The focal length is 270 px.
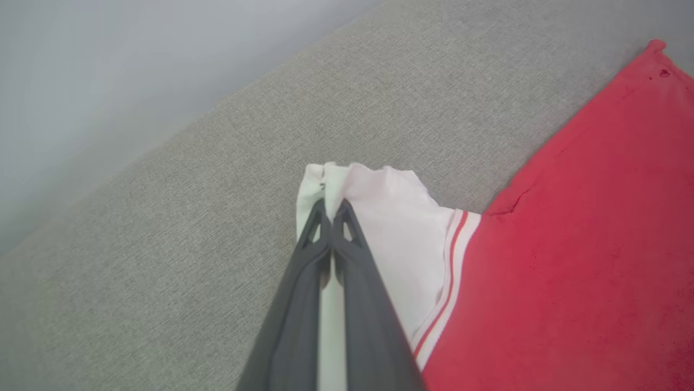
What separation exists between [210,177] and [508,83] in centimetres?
27.7

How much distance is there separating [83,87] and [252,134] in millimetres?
221

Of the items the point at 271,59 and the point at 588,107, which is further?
the point at 271,59

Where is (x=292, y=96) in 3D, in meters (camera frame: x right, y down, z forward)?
(-0.052, -0.083, 0.249)

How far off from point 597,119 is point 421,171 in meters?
0.17

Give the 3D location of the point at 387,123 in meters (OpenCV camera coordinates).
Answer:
(0.035, -0.054, 0.230)

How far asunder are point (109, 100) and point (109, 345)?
275 millimetres

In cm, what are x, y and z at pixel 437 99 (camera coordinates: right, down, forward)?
(8.0, -7.7, 23.7)

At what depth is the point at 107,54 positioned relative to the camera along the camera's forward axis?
27.0 cm

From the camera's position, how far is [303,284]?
6.8cm

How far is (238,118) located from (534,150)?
259mm

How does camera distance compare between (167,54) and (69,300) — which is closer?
(69,300)

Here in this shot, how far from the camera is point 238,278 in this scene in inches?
7.48

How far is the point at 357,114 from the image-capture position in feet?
0.77

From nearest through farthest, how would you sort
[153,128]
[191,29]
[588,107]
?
[588,107] → [191,29] → [153,128]

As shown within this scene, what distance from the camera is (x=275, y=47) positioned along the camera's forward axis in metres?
0.39

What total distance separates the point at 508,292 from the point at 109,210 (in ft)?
1.05

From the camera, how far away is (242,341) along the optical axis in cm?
17.6

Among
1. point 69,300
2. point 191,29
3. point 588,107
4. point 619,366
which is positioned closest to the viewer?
point 619,366

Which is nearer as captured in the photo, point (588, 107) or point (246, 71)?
point (588, 107)

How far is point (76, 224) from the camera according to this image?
217mm

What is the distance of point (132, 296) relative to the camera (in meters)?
0.19

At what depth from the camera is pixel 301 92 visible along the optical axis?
0.821 ft
